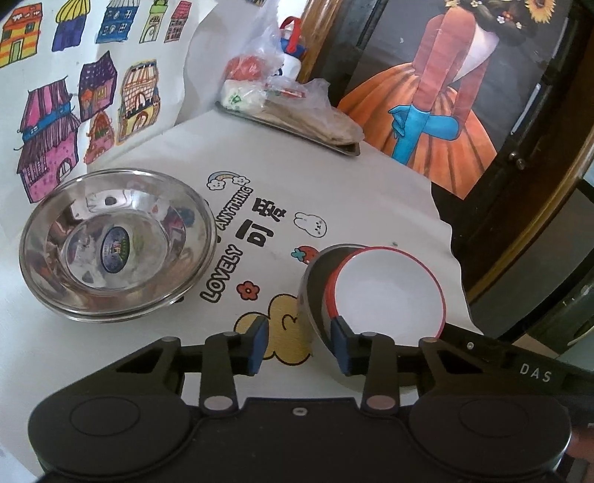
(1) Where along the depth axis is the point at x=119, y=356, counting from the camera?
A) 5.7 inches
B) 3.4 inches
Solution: A
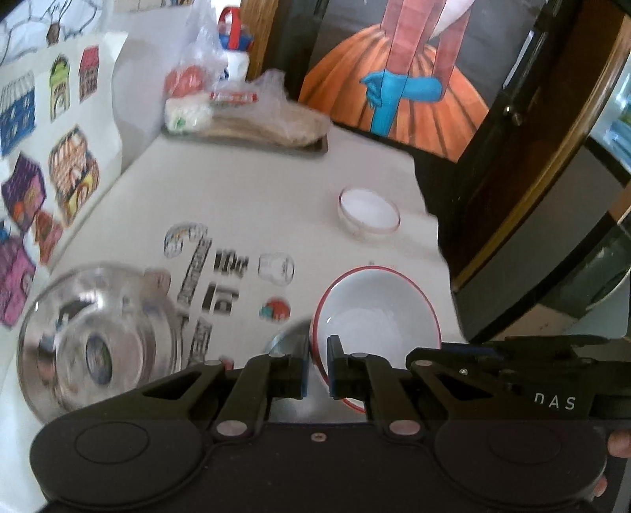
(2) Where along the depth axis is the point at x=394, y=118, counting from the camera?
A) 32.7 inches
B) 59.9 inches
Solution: A
